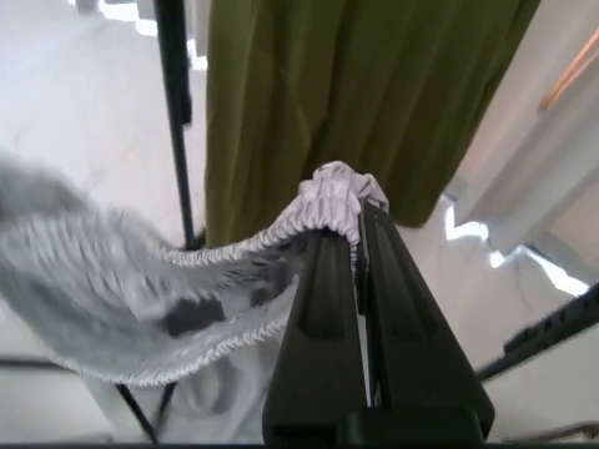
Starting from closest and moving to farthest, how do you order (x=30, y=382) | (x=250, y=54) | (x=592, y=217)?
(x=250, y=54), (x=30, y=382), (x=592, y=217)

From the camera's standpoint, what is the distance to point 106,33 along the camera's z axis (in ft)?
5.46

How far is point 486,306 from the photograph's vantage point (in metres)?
1.19

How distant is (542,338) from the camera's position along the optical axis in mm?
550

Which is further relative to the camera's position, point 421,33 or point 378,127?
point 378,127

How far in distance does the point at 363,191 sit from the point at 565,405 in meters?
1.25

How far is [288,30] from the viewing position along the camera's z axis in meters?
0.38

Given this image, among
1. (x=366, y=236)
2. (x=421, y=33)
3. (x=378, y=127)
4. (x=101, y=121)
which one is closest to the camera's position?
(x=366, y=236)

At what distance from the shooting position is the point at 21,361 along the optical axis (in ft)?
2.94

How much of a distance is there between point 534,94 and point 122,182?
46.66 inches

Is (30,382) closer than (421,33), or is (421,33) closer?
(421,33)

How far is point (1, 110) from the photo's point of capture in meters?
1.34

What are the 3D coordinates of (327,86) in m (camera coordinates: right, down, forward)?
(0.031, -0.154, 0.449)

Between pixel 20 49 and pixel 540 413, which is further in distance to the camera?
pixel 20 49

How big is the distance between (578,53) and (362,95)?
0.74m

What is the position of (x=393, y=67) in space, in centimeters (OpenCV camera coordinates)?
(11.2, -18.6, 47.4)

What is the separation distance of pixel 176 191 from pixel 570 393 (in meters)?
1.28

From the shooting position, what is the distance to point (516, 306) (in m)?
1.21

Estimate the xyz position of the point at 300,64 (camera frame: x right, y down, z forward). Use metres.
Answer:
(0.001, -0.163, 0.409)

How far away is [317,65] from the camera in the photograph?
0.42 metres

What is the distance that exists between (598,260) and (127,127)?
5.117 feet

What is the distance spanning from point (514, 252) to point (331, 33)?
1155 millimetres

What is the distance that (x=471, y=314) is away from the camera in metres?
1.17
